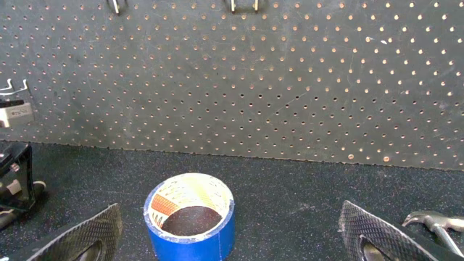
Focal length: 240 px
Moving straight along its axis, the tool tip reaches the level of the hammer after eleven centimetres.
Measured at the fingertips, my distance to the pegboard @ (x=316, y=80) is twenty-six centimetres.
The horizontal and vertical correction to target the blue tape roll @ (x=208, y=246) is two centimetres to the left and twelve centimetres down.
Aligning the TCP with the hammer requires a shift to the right.
